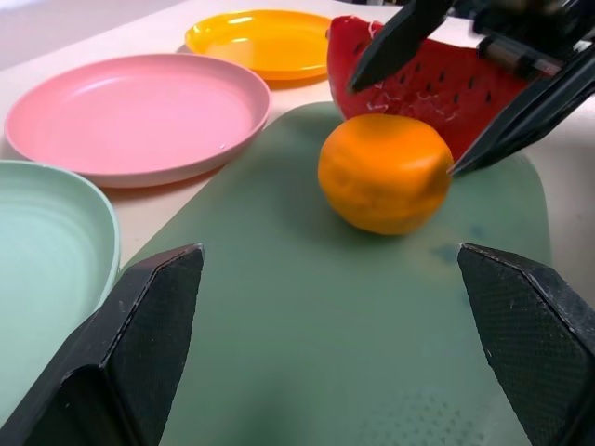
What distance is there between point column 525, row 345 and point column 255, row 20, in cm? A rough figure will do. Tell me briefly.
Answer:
Best guess: 53cm.
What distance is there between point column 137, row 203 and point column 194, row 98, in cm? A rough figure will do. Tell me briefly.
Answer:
Best guess: 14cm.
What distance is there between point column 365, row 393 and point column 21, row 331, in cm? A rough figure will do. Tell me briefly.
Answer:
Best guess: 16cm.
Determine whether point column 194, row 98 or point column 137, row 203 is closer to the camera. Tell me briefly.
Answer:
I'd say point column 137, row 203.
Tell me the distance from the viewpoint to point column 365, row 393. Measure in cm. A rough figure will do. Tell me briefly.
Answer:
15cm, roughly.
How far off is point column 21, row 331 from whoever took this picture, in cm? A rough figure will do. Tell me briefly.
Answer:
I'd say 17cm.
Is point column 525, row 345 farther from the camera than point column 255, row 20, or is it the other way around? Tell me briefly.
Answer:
Point column 255, row 20.
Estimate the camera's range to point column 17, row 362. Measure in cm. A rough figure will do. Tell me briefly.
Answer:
It's 16cm away.
